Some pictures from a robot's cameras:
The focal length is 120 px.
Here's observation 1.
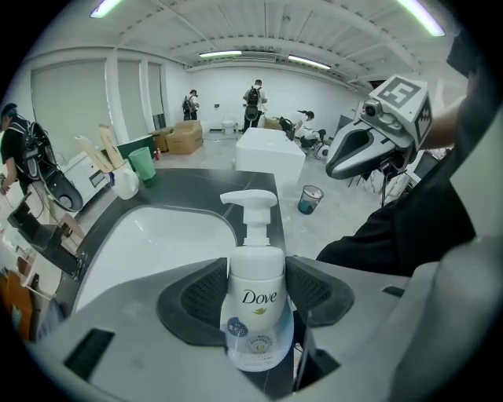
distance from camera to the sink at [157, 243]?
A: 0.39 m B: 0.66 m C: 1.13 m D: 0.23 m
D
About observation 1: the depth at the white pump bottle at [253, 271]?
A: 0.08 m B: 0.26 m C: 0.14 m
A
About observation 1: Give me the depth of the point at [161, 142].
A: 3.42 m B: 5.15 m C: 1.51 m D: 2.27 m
D
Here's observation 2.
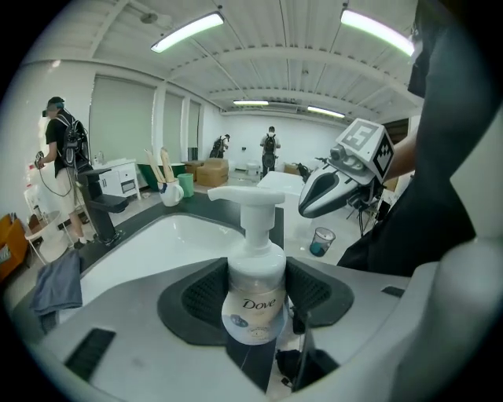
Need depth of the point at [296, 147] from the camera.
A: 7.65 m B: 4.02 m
B
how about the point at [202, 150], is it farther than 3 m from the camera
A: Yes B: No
A
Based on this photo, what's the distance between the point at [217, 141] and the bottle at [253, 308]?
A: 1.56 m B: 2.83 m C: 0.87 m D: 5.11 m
D
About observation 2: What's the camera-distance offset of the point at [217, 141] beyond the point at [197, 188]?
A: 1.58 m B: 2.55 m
A
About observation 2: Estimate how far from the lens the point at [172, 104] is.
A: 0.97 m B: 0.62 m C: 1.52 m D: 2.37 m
D
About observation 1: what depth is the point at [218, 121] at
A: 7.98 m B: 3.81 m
B
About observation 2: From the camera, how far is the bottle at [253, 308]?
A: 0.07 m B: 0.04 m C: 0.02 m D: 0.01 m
A
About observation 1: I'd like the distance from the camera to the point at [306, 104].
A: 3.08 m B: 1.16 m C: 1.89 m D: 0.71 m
A
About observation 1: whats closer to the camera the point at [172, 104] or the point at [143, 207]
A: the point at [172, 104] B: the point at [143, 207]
B
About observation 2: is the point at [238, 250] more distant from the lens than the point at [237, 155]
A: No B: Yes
A
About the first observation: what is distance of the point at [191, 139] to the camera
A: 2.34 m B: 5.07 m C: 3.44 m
A
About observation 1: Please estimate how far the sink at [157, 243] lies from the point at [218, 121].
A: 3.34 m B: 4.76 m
B
